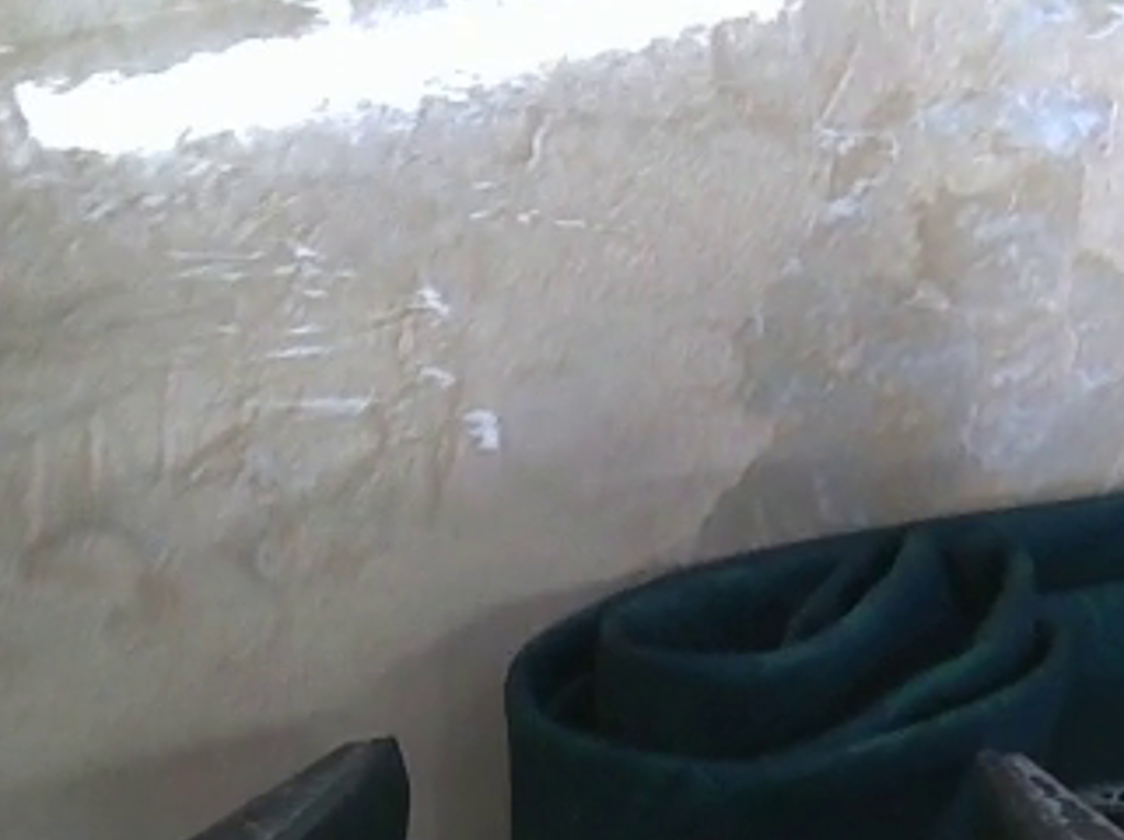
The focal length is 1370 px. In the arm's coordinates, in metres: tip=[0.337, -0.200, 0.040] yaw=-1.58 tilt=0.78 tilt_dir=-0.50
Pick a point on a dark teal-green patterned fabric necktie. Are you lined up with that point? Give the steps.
Dark teal-green patterned fabric necktie: at (747, 736)
Spot straight below the gripper: (682, 778)
Gap right in the image ≈ 0.010 m
Gap up in the image ≈ 0.002 m
Image right, in the arm's axes = (cos(yaw), sin(yaw)) = (cos(-1.58), sin(-1.58)) = (-0.009, -1.000)
Image up, in the arm's axes = (-sin(yaw), cos(yaw)) = (1.000, -0.009)
Move = gap right · image right + gap up · image up = 0.010 · (-0.009, -1.000) + 0.002 · (1.000, -0.009) = (0.002, -0.010) m
Goal = tip + move = (0.337, -0.200) + (0.002, -0.010) = (0.339, -0.210) m
Distance to move = √(0.002² + (-0.010)²) = 0.010 m
Lined up (within 0.02 m)? 0.010 < 0.02, so yes
